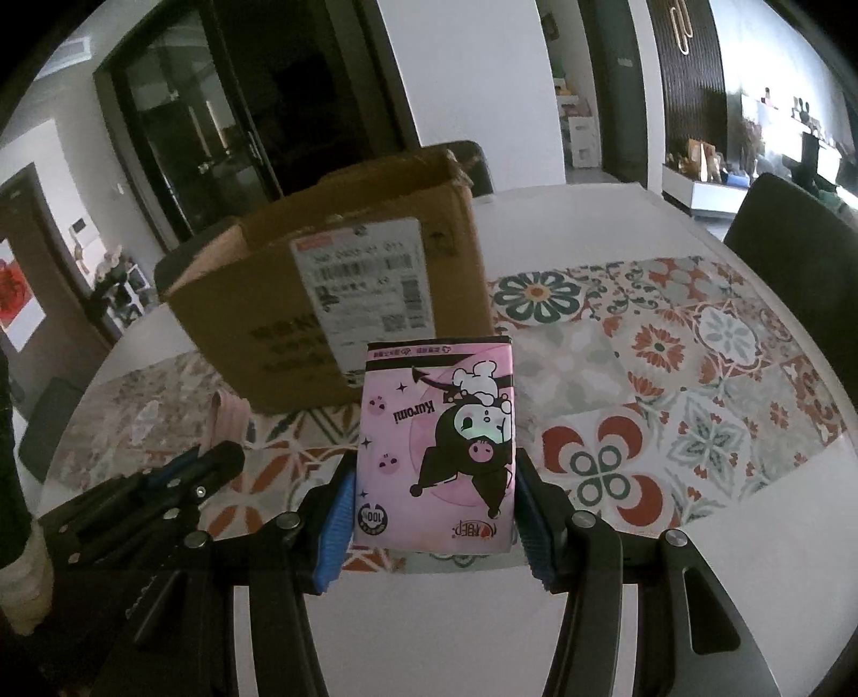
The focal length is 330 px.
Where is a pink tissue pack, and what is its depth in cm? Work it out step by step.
Pixel: (436, 449)
Opposite edges: (358, 441), (514, 446)
Apparent size = √((514 − 358)² + (446 − 441)²) = 156 px
Real size ≈ 5.0 cm
Depth = focal length × real size ÷ apparent size = 330 × 5.0 ÷ 156 = 10.6 cm
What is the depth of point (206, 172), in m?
1.198
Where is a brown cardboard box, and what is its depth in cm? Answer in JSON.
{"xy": [242, 303], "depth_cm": 19.3}
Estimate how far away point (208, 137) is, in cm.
105.6
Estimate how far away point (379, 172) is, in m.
0.260
